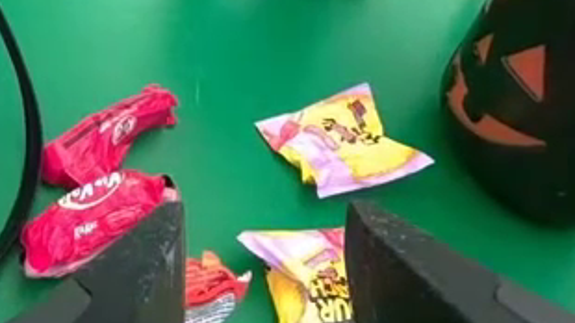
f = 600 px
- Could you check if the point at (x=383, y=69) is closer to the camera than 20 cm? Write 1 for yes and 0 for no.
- 0
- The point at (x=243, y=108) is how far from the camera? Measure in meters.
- 0.362 m
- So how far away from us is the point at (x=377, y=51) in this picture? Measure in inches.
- 17.7 in
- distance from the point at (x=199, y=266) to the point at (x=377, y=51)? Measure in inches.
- 9.9 in
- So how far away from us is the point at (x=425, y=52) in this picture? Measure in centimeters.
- 47.0 cm
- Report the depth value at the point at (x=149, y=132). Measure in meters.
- 0.323 m
